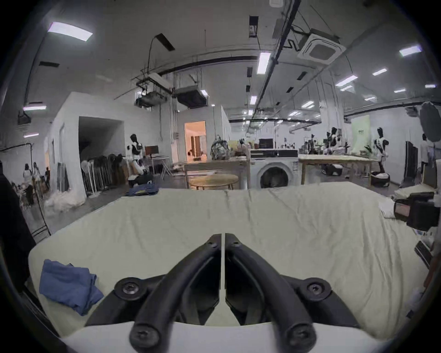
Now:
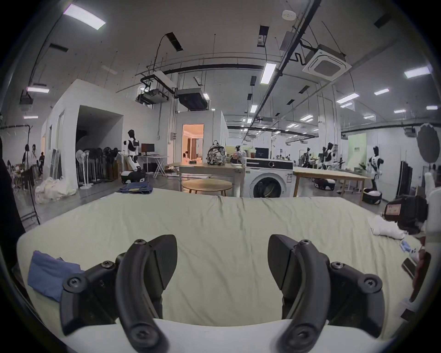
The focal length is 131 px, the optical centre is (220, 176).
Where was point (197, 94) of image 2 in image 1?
[195, 91]
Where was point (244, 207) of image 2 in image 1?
[251, 199]
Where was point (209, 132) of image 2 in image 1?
[211, 128]
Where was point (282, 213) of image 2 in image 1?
[290, 201]
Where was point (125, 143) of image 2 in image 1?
[129, 147]
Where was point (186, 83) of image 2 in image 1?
[182, 81]
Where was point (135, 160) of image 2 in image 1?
[140, 164]
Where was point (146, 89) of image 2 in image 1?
[143, 92]
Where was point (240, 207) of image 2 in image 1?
[247, 199]
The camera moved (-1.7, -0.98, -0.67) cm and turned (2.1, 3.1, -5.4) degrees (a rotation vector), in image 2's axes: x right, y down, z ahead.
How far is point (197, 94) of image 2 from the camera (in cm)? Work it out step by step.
Same point in image 1: (195, 91)
Lens distortion: too large to triangulate
Depth by eye ≈ 458.8 cm
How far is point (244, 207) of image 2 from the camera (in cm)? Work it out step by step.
Same point in image 1: (251, 199)
Lens distortion: small
With the camera's turn undone = (251, 199) rotated by (-2.1, -3.1, 5.4) degrees = (241, 206)
Shift in x = 241 − 244 = -3 px, too small to triangulate
Depth by eye ≈ 77.3 cm
